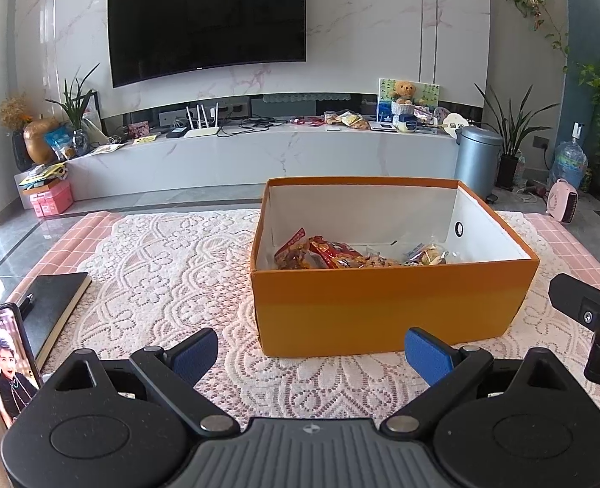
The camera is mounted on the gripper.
Question: I need to know which of the black notebook at 51,304 and the open orange box at 378,308 is farther from the camera. Use a full sentence.
Answer: Of the black notebook at 51,304 and the open orange box at 378,308, the one farther from the camera is the black notebook.

Question: Report the depth value at pixel 116,47. In m, please. Use a full sentence.
Answer: The camera sees pixel 116,47 at a depth of 1.42 meters.

Question: Is the paler packet at 426,254 further back in the scene than pixel 347,17?
Answer: no

Question: Need depth of pixel 456,171 from the camera. In m, please. Use a full sentence.
Answer: The distance between the lens and pixel 456,171 is 1.66 meters.

